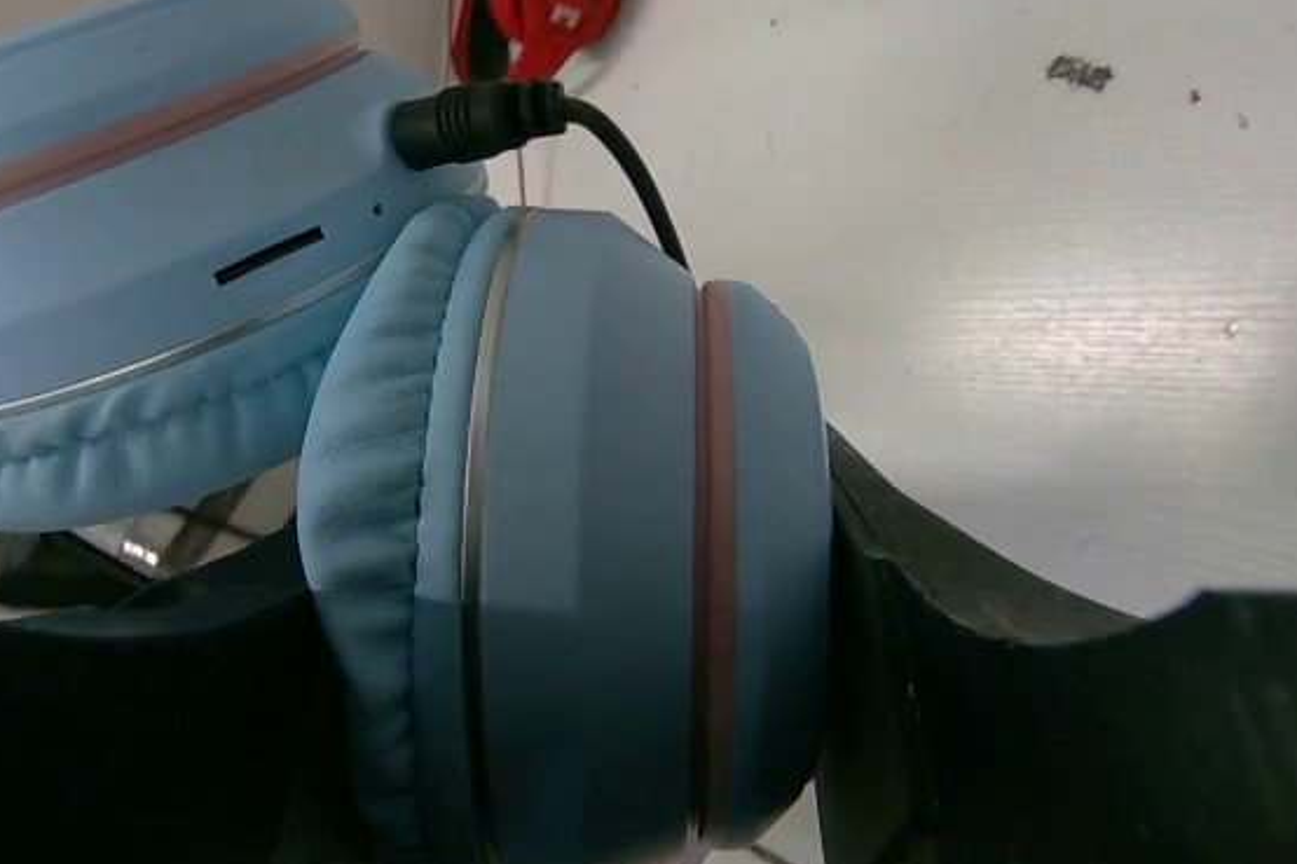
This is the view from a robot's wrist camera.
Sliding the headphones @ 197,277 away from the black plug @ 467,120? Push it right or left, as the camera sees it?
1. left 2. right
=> 1
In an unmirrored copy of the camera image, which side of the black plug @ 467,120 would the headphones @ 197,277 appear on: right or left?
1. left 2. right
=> 1
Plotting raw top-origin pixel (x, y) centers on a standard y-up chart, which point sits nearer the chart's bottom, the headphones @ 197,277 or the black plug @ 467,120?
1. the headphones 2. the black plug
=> 2
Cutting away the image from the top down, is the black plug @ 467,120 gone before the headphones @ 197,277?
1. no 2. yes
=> 2
